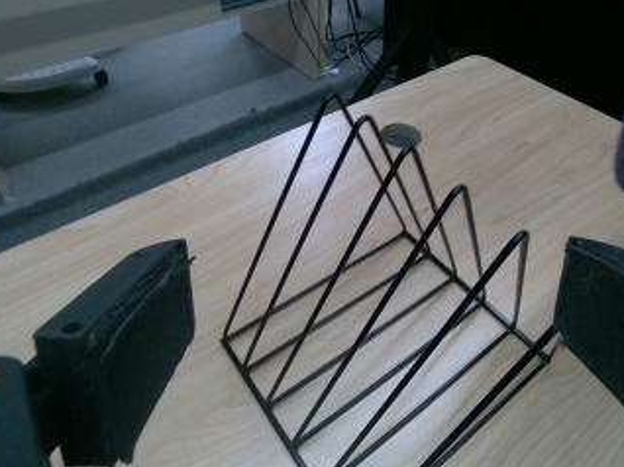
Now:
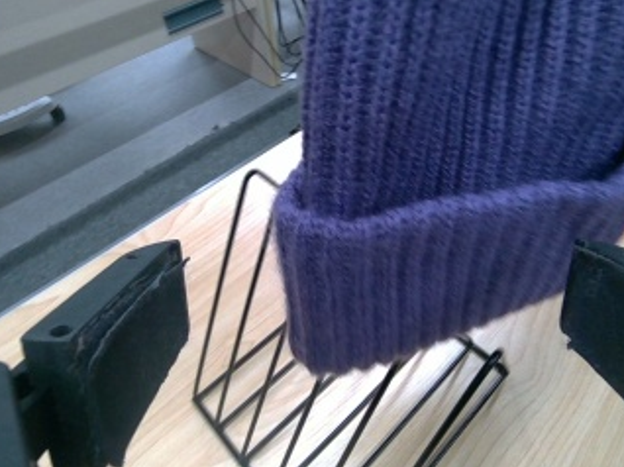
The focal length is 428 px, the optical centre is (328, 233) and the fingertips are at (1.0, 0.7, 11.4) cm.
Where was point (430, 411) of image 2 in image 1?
[467, 385]
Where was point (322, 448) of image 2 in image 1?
[351, 405]
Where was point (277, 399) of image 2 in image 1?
[308, 352]
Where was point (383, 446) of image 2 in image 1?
[415, 413]
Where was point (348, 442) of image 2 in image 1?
[381, 405]
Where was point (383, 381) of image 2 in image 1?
[425, 348]
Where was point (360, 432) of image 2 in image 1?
[394, 397]
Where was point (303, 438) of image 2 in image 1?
[332, 394]
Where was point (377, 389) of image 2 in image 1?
[418, 356]
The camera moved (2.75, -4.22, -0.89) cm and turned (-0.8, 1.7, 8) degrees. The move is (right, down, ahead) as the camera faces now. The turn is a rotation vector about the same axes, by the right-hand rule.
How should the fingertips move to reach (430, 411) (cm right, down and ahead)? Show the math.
In image 1: (467, 385)
Lens distortion: small
Without the rotation = (467, 385) rotated by (0.8, -1.7, -8) degrees = (472, 357)
Disparity in y = 357 − 411 = -54 px
Pixels from centre = 357 − 233 = 124 px
Depth = (focal length × move down − pixels from centre × move ahead) / disparity = (428 × (-4.22) − 124 × (-0.89)) / (-54) = (-1806.16 − (-110.36)) / (-54) = -1695.8 / (-54) = 31.4 cm
Right of the camera = (x − centre x) × depth / focal length = (430 − 328) × 31.4 / 428 = 7.5 cm
Down from the camera = (y − centre y) × depth / focal length = (411 − 233) × 31.4 / 428 = 13.1 cm
Offset = (right, down, depth) − fingertips = (7.5, 13.1, 31.4) − (1.0, 0.7, 11.4) = (6.5, 12.4, 20.0) cm
Between the fingers? no
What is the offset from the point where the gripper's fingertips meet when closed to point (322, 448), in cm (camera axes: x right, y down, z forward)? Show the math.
In image 1: (351, 405)
Lens distortion: small
Without the rotation = (351, 405) rotated by (0.8, -1.7, -8) degrees = (361, 394)
Disparity in y = 394 − 448 = -54 px
Pixels from centre = 394 − 233 = 161 px
Depth = (focal length × move down − pixels from centre × move ahead) / disparity = (428 × (-4.22) − 161 × (-0.89)) / (-54) = (-1806.16 − (-143.29)) / (-54) = -1662.87 / (-54) = 30.8 cm
Right of the camera = (x − centre x) × depth / focal length = (322 − 328) × 30.8 / 428 = -0.4 cm
Down from the camera = (y − centre y) × depth / focal length = (448 − 233) × 30.8 / 428 = 15.5 cm
Offset = (right, down, depth) − fingertips = (-0.4, 15.5, 30.8) − (1.0, 0.7, 11.4) = (-1.4, 14.8, 19.4) cm
Between the fingers? no
